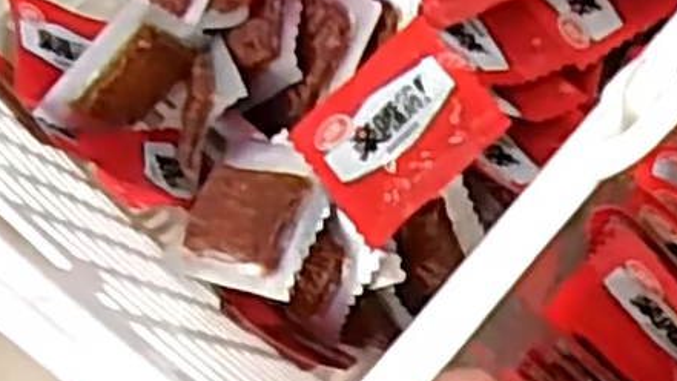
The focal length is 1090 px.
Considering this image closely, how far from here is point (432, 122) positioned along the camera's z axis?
0.399 metres

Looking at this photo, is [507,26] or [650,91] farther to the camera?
[507,26]

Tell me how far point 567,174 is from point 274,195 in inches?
6.89

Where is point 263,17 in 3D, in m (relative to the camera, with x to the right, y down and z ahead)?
(-0.031, -0.071, 0.451)

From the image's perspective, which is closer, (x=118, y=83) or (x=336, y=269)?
(x=336, y=269)

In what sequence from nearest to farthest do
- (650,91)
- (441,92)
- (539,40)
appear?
1. (650,91)
2. (441,92)
3. (539,40)

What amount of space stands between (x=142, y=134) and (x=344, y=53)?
5.20 inches

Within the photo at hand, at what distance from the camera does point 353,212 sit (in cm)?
40.7

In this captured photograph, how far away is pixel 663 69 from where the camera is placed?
257 millimetres

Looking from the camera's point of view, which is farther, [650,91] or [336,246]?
[336,246]

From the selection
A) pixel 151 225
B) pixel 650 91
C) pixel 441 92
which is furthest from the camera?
pixel 151 225

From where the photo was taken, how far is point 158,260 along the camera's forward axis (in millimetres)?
434

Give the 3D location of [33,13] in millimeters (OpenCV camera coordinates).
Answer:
(-137, -80, 495)

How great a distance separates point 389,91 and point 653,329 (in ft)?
0.419

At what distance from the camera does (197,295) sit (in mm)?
428

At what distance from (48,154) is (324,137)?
0.126 metres

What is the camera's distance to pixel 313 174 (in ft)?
1.358

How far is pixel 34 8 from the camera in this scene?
496 millimetres

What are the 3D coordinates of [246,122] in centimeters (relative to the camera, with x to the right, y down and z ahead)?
(-3.9, -2.9, 46.2)

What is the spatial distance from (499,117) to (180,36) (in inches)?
6.53

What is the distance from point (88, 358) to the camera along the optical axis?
0.259 meters

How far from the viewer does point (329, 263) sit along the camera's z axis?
1.358 ft

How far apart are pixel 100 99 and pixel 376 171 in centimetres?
13.9
